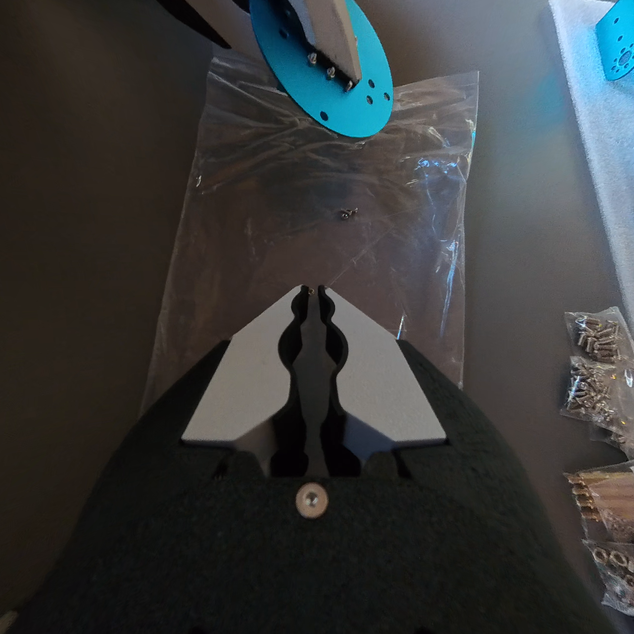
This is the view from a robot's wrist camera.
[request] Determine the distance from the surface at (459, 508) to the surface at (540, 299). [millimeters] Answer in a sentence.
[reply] It comes to 185 mm.
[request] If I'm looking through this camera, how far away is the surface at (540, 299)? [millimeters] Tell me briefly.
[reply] 178 mm from the camera.
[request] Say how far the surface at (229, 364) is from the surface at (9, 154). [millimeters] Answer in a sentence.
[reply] It's about 192 mm.
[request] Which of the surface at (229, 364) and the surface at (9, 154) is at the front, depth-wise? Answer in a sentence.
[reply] The closer one is the surface at (229, 364).
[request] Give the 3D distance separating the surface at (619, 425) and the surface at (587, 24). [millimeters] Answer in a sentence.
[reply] I'd say 322 mm.
